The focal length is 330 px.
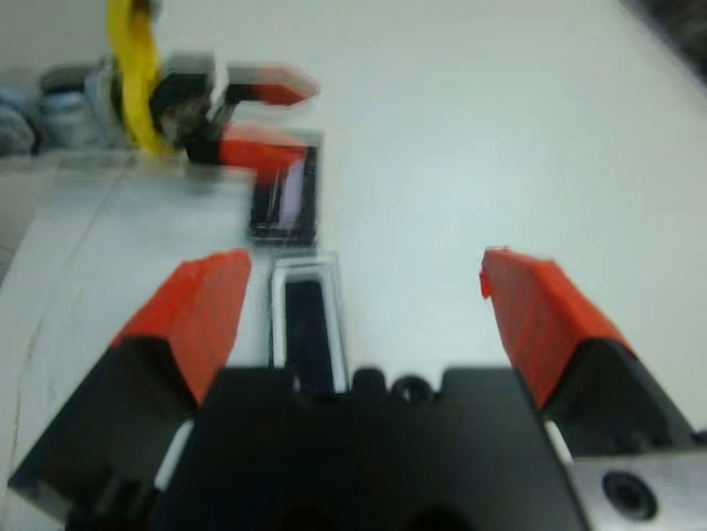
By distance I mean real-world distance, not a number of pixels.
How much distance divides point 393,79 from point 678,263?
353 mm

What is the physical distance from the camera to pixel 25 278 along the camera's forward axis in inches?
9.06

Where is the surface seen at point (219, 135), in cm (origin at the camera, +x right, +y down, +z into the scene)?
(-9.5, -9.9, 21.7)

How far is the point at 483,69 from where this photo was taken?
0.422 metres

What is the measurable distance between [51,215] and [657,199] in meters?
0.567

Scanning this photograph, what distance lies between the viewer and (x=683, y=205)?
1.128ft

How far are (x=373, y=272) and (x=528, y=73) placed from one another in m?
0.380

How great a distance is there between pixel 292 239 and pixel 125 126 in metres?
0.146

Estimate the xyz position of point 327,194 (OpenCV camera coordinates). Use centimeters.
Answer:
(-3.3, -8.3, 29.5)

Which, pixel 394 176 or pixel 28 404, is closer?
pixel 28 404

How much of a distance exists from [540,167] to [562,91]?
16.2 centimetres

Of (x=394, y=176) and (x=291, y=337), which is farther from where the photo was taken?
(x=394, y=176)

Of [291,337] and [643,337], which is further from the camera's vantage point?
[643,337]

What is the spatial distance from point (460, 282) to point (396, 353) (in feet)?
0.270

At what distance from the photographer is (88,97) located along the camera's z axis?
0.217 meters

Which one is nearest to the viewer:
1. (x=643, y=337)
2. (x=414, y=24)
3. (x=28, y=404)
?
(x=28, y=404)

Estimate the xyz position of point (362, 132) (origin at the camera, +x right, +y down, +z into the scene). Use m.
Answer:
(-0.001, -0.159, 0.340)

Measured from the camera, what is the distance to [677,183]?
0.360 metres

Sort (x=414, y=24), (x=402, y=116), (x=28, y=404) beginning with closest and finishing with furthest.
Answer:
(x=28, y=404) < (x=402, y=116) < (x=414, y=24)

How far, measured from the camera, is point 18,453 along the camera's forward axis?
0.181 meters

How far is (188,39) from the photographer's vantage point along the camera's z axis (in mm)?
387

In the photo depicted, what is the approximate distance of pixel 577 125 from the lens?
1.276 feet

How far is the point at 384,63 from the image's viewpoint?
0.402m
